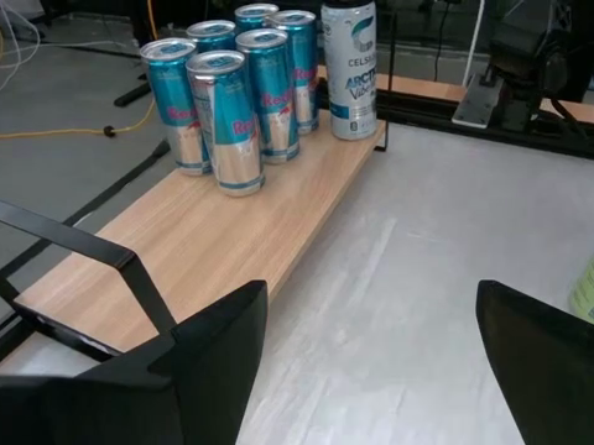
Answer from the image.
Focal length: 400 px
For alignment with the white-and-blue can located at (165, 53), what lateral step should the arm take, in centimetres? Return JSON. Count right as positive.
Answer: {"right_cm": -16.4}
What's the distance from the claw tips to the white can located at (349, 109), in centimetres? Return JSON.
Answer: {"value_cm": 38.7}
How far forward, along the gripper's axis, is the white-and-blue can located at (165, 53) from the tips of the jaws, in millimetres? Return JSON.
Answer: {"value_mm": 298}
